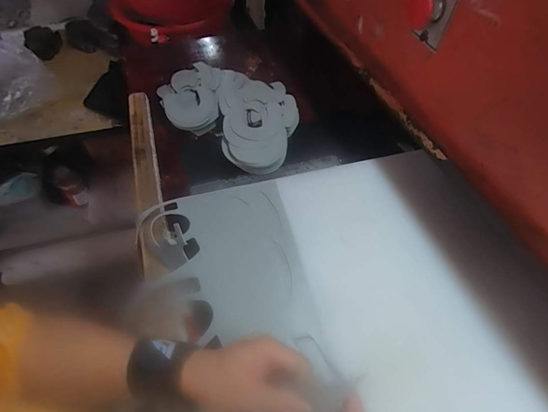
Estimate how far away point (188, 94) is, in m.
0.629
